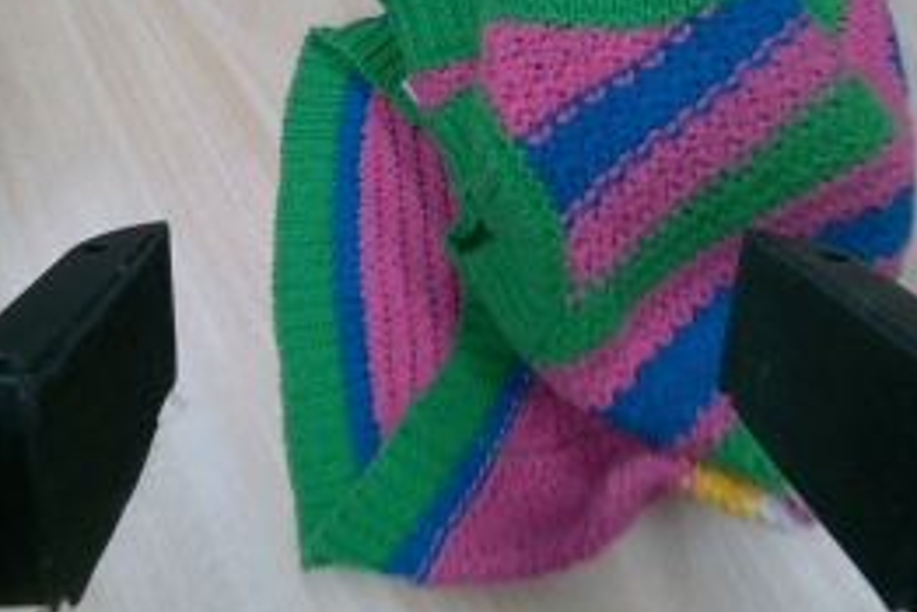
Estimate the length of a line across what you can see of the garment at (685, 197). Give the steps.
Real size ~ 14.8 cm
Edges: (275, 231), (913, 179)
Apparent size = sqrt((913 - 275)**2 + (231 - 179)**2) = 640 px
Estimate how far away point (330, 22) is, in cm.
23.2
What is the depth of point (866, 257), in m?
0.155
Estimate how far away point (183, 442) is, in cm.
19.6
